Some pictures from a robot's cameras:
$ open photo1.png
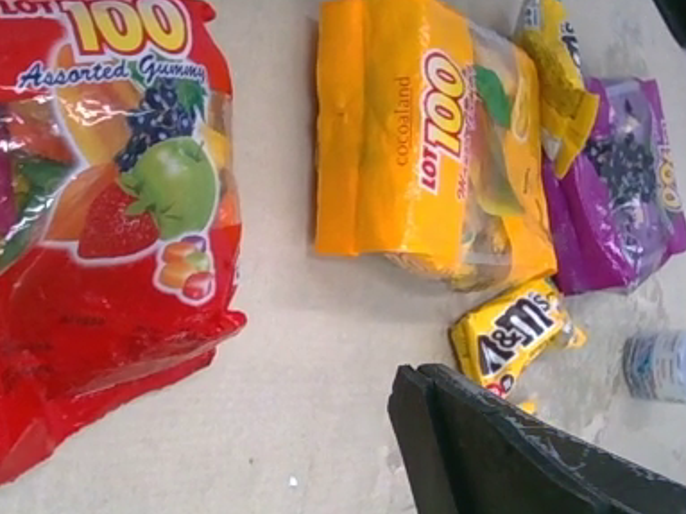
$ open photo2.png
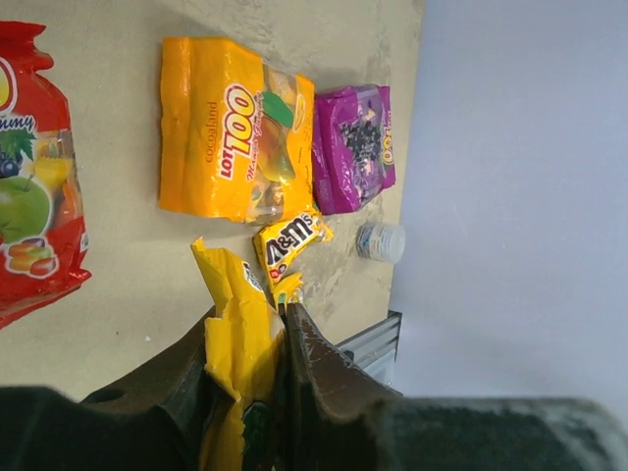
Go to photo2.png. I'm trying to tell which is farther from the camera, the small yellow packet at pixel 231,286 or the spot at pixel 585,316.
The spot at pixel 585,316
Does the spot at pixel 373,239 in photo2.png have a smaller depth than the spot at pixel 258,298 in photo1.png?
No
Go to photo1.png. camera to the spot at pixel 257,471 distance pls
Approximately 37.0 cm
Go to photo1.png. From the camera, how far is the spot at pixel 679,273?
Approximately 76.0 cm
